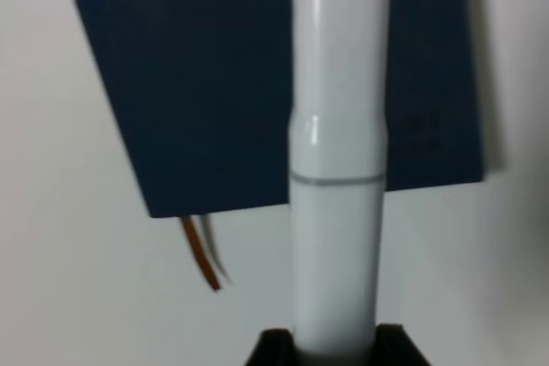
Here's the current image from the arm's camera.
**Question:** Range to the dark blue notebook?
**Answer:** 25.0 centimeters

